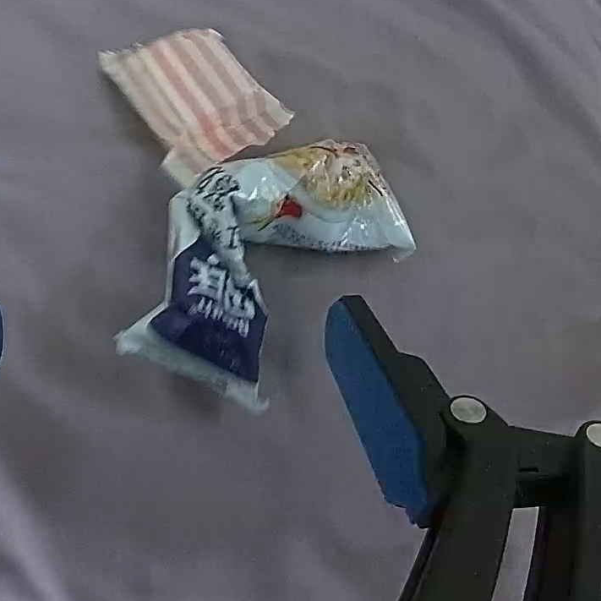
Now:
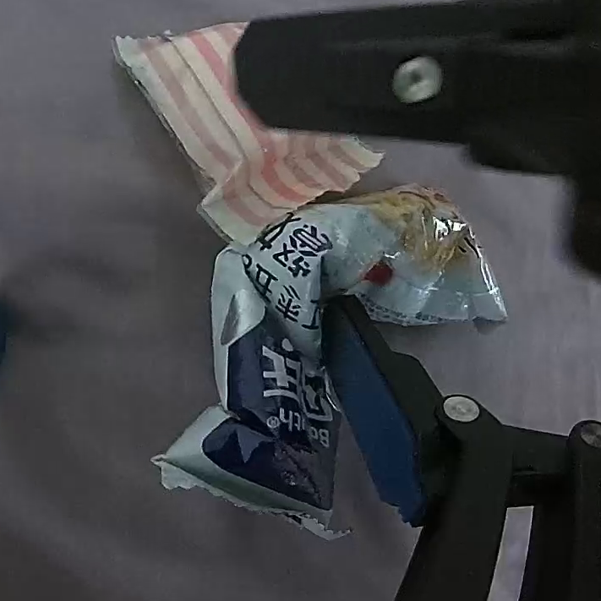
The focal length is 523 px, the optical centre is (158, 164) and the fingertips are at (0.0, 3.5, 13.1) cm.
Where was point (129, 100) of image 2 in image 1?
[111, 96]
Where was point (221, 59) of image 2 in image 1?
[169, 61]
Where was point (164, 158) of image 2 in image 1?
[137, 134]
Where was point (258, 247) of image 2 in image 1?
[195, 192]
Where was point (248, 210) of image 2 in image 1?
[196, 165]
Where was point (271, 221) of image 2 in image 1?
[205, 172]
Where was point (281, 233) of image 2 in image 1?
[210, 181]
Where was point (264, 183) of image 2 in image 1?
[207, 144]
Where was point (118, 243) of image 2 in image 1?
[104, 195]
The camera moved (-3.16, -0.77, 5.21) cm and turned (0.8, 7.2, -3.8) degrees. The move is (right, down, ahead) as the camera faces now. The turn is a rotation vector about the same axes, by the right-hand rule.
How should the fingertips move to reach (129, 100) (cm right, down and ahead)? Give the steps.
In image 1: (111, 96)
Lens distortion: small
Corrected for the turn = (111, 96) rotated by (-0.8, -7.2, 3.8) degrees = (48, 97)
Disparity in x = 48 - 129 = -81 px
Pixels from centre = 48 - 158 = -110 px
Depth = (focal length · move right - pixels from centre · move ahead) / disparity = (523 · (-3.16) - (-110) · 5.21) / (-81) = (-1652.68 - (-573.1)) / (-81) = -1079.58 / (-81) = 13.3 cm
Right of the camera = (x - centre x) · depth / focal length = (129 - 158) · 13.3 / 523 = -0.7 cm
Down from the camera = (y - centre y) · depth / focal length = (100 - 164) · 13.3 / 523 = -1.6 cm
From the fingertips = (right, down, depth) - fingertips = (-0.7, -1.6, 13.3) - (0.0, 3.5, 13.1) = (-0.7, -5.1, 0.2) cm
Between the fingers? no
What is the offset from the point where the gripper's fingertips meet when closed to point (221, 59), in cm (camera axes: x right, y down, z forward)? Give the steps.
In image 1: (169, 61)
Lens distortion: small
Corrected for the turn = (169, 61) rotated by (-0.8, -7.2, 3.8) degrees = (110, 67)
Disparity in x = 110 - 221 = -111 px
Pixels from centre = 110 - 158 = -48 px
Depth = (focal length · move right - pixels from centre · move ahead) / disparity = (523 · (-3.16) - (-48) · 5.21) / (-111) = (-1652.68 - (-250.08)) / (-111) = -1402.6 / (-111) = 12.6 cm
Right of the camera = (x - centre x) · depth / focal length = (221 - 158) · 12.6 / 523 = 1.5 cm
Down from the camera = (y - centre y) · depth / focal length = (59 - 164) · 12.6 / 523 = -2.5 cm
From the fingertips = (right, down, depth) - fingertips = (1.5, -2.5, 12.6) - (0.0, 3.5, 13.1) = (1.5, -6.0, -0.5) cm
Between the fingers? no
